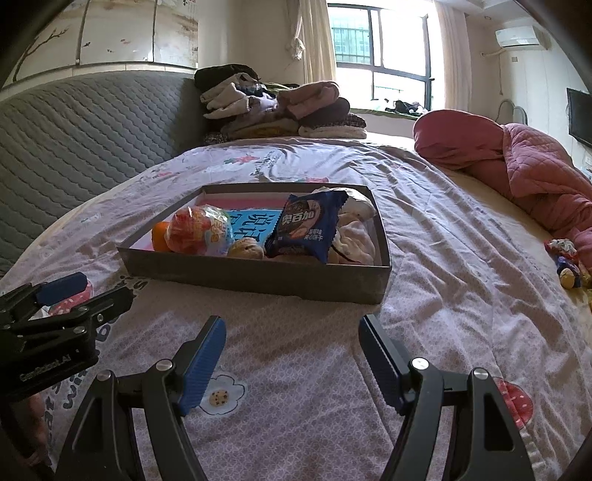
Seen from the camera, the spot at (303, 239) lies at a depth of 18.2 cm.
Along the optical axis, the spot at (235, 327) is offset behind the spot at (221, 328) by 5.7 cm.
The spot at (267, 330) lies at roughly 16.3 cm from the camera.
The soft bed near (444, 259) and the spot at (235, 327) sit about 23.1 cm from each other.
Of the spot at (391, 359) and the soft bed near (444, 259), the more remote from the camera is the soft bed near (444, 259).
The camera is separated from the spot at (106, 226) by 34.6 cm.
